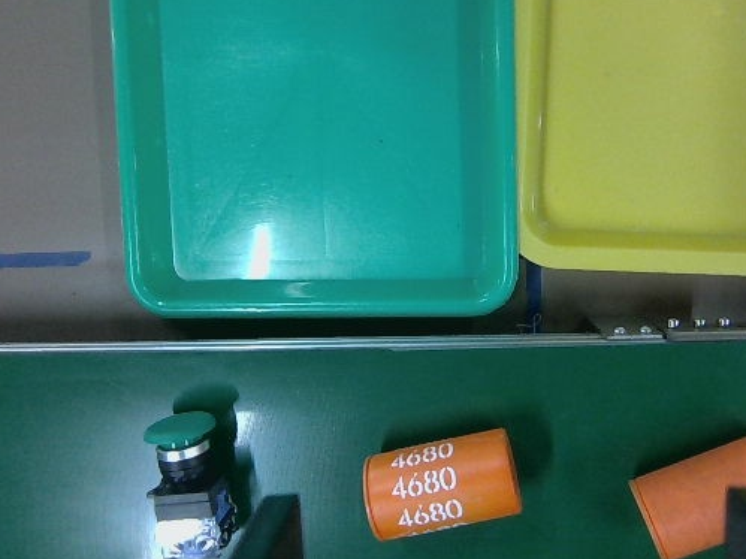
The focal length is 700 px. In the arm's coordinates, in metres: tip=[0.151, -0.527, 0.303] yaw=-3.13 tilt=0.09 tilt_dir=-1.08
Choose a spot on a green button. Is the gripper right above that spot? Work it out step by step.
Green button: at (183, 431)
Going straight down, the gripper lands at: (498, 344)
Offset right in the picture: about -0.180 m
Offset up in the picture: about -0.044 m
Picture right, in the arm's axes = (cos(yaw), sin(yaw)) = (cos(-3.13), sin(-3.13)) = (-1.000, -0.012)
Picture up, in the arm's axes = (-sin(yaw), cos(yaw)) = (0.012, -1.000)
Move = offset right * picture right + offset up * picture up = -0.180 * (-1.000, -0.012) + (-0.044) * (0.012, -1.000) = (0.179, 0.046) m
Goal = tip + move = (0.151, -0.527) + (0.179, 0.046) = (0.330, -0.481) m
Distance to move = sqrt(0.179^2 + 0.046^2) = 0.185 m
Lined up (within 0.02 m)? 0.185 >= 0.02, so no
